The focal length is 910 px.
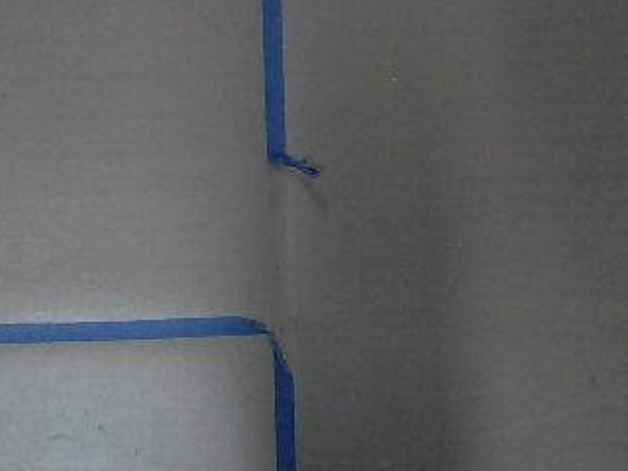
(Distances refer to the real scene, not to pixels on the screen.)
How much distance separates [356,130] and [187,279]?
0.117 m

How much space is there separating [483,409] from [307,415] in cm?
9.2

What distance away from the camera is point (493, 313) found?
481 mm

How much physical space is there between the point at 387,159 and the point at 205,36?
0.374 feet

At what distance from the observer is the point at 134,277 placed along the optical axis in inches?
18.33

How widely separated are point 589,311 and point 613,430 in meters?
0.064

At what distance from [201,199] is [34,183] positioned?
3.43 inches

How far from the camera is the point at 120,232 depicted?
465 mm

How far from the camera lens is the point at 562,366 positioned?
484 mm

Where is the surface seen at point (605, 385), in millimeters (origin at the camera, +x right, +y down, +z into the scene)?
(151, 78, 486)

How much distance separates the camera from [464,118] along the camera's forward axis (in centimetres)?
47.8

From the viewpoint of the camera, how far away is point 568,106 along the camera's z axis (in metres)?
0.482

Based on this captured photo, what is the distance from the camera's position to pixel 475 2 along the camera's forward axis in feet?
1.567

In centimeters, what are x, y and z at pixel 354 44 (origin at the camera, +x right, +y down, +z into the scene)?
(2.0, -9.9, 47.3)

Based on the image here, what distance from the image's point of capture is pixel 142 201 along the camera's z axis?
1.526ft

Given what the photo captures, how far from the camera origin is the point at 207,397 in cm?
46.9

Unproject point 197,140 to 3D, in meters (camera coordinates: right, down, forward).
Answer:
(-0.061, -0.049, 0.467)

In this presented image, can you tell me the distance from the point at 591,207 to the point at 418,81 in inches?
4.35
